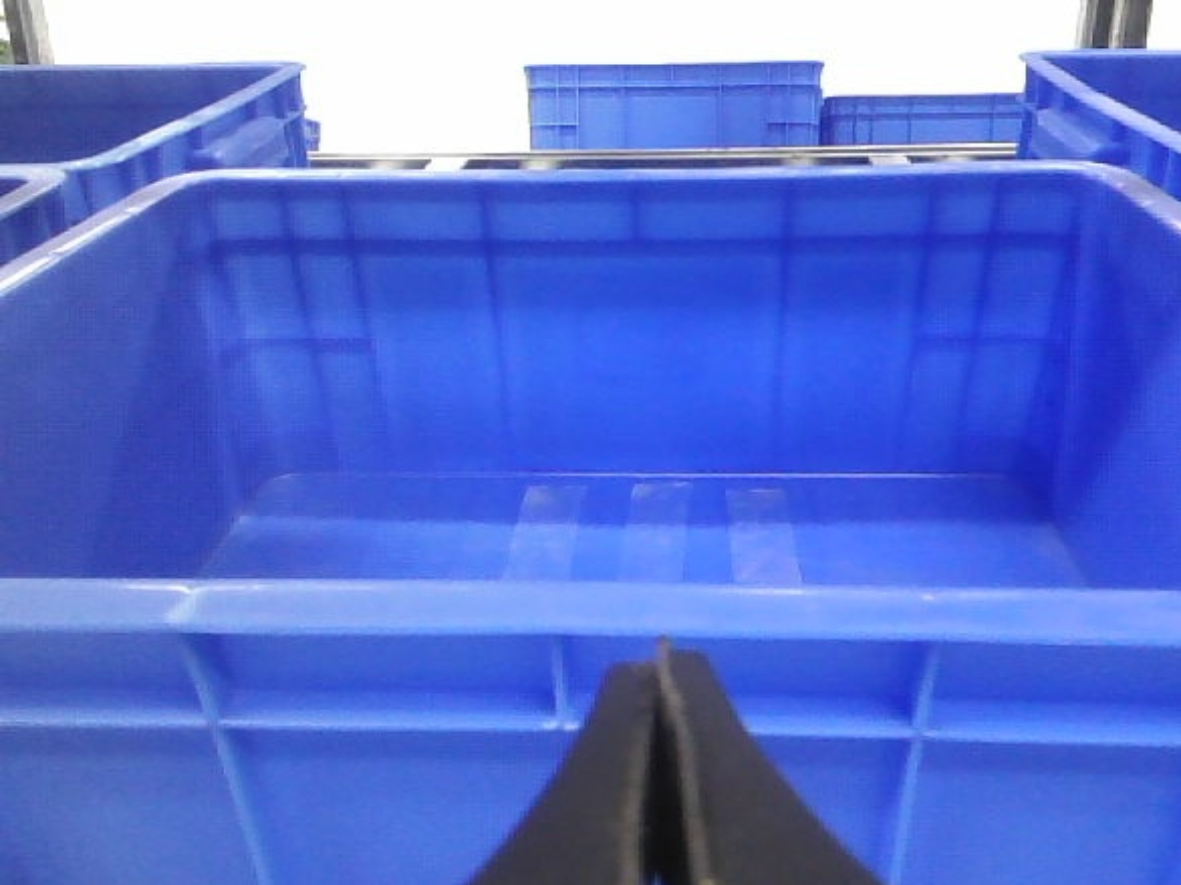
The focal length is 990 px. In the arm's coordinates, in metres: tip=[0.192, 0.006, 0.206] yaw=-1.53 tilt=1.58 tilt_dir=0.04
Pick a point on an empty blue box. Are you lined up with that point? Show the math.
Empty blue box: at (645, 603)
Where the gripper would land if lowered vertically: (670, 876)
Error right in the picture: about -0.003 m
Error up in the picture: about 0.065 m
Picture right, in the arm's axes = (cos(yaw), sin(yaw)) = (cos(-1.53), sin(-1.53)) = (0.041, -0.999)
Picture up, in the arm's axes = (-sin(yaw), cos(yaw)) = (0.999, 0.041)
Move = error right * picture right + error up * picture up = -0.003 * (0.041, -0.999) + 0.065 * (0.999, 0.041) = (0.065, 0.006) m
Goal = tip + move = (0.192, 0.006) + (0.065, 0.006) = (0.257, 0.012) m
Length of the move = sqrt(0.065^2 + 0.006^2) = 0.065 m
Lined up (within 0.02 m)? 0.065 >= 0.02, so no
